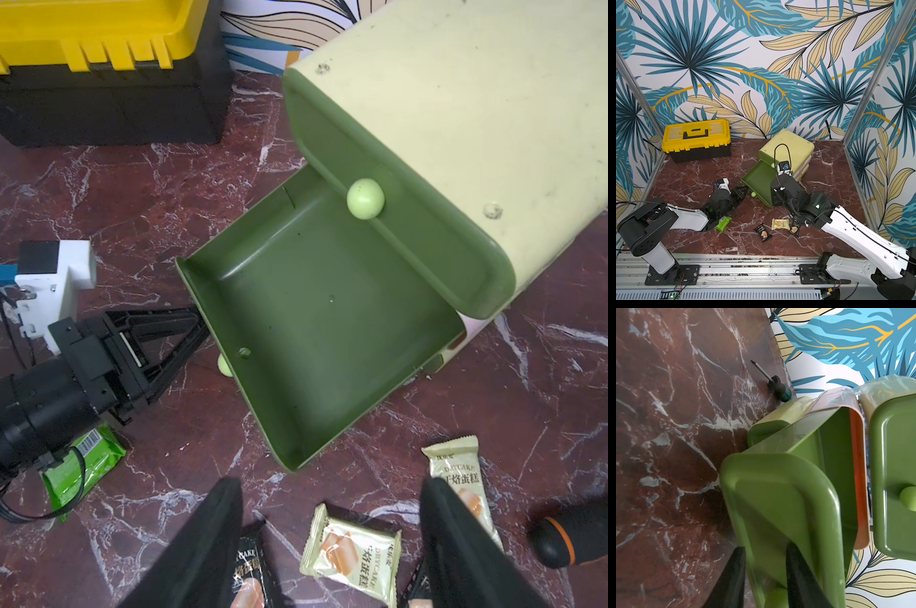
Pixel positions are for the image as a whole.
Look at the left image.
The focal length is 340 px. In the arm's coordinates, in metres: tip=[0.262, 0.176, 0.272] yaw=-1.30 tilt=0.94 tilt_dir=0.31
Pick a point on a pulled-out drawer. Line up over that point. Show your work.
Pulled-out drawer: at (313, 316)
Spot straight below the gripper: (344, 490)
Error right in the picture ≈ -0.029 m
Error up in the picture ≈ 0.140 m
Picture right, in the arm's axes = (cos(yaw), sin(yaw)) = (cos(-1.30), sin(-1.30)) = (0.267, -0.964)
Picture up, in the arm's axes = (-sin(yaw), cos(yaw)) = (0.964, 0.267)
Move = error right · picture right + error up · picture up = -0.029 · (0.267, -0.964) + 0.140 · (0.964, 0.267) = (0.127, 0.065) m
Goal = tip + move = (0.262, 0.176) + (0.127, 0.065) = (0.389, 0.241) m
Length of the move = √(0.127² + 0.065²) = 0.143 m
Lined up already (within 0.02 m)? 0.143 ≥ 0.02, so no
